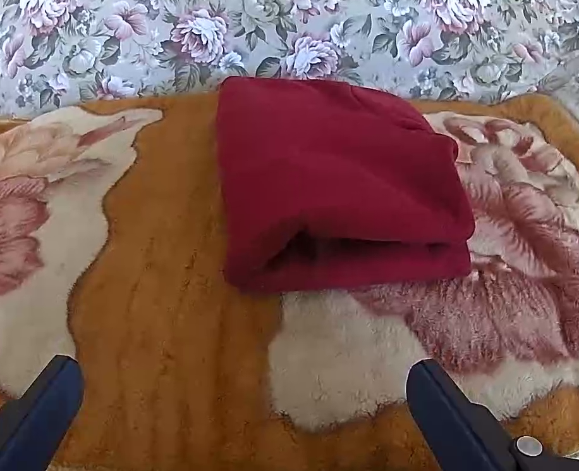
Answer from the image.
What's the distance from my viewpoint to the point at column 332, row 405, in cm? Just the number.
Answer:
20.5
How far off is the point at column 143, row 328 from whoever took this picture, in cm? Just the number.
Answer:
23.3
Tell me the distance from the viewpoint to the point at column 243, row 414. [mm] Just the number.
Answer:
200
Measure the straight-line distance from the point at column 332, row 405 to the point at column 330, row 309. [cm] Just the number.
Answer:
6.4
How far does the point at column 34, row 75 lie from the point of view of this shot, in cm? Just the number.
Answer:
45.7
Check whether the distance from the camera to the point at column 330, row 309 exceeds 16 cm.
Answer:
Yes
